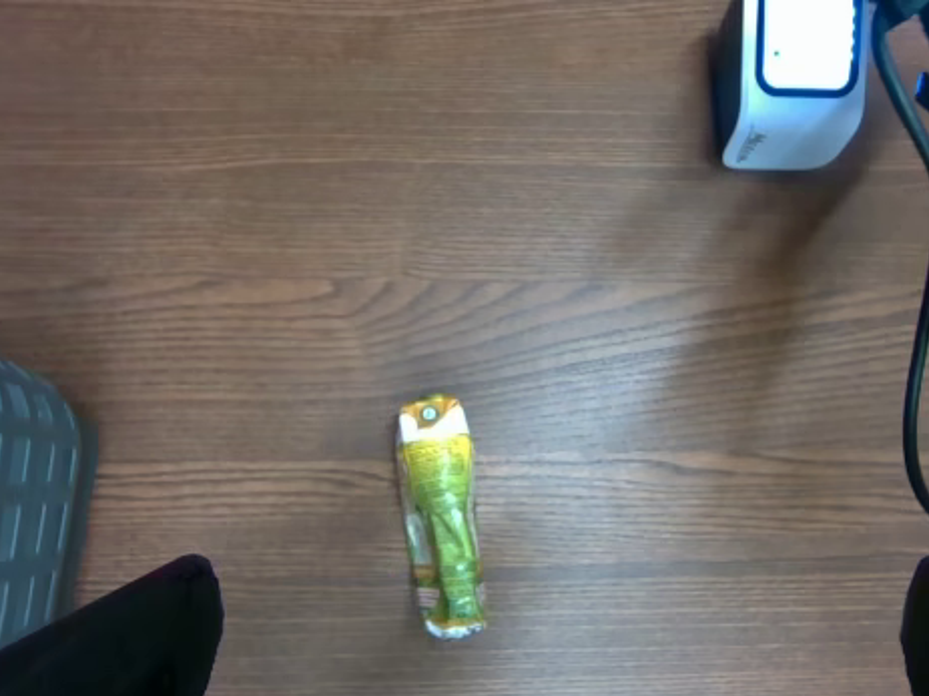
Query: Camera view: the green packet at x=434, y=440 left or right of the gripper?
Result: left
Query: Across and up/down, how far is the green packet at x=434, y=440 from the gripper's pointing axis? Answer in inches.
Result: 2.6 to the left / 5.3 down
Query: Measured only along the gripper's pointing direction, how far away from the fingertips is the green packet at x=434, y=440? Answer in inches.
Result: 9.8
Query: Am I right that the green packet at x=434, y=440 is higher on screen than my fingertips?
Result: yes
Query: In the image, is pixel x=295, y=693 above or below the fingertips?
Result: below
